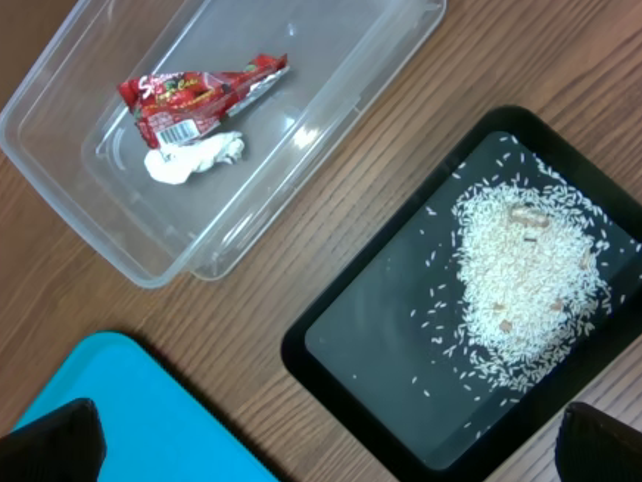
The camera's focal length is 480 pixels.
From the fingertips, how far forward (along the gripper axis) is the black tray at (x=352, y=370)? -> 266 millimeters
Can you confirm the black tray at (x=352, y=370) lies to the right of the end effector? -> yes
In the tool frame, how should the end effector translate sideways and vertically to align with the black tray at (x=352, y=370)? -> right 21 millimeters / down 197 millimeters
